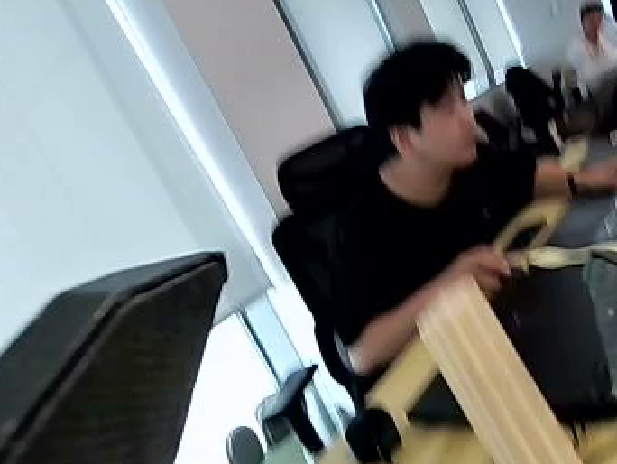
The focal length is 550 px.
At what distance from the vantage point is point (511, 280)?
0.757 meters

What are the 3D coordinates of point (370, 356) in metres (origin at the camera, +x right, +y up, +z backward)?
(0.098, -0.196, -0.857)

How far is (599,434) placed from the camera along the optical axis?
0.412 metres

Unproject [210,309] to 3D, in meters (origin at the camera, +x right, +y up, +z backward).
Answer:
(-0.016, -0.013, -0.099)

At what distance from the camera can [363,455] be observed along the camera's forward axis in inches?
21.96

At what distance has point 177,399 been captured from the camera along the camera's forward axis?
0.087 metres

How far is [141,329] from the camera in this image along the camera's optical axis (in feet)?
0.257

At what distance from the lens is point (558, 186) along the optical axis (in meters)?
1.007

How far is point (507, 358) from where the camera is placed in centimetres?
20.3

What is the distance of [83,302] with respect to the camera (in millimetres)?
77

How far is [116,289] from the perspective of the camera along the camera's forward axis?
79 mm

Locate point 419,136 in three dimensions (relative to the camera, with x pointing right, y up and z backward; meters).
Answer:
(0.187, 0.162, -0.910)

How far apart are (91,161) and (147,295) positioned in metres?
1.720
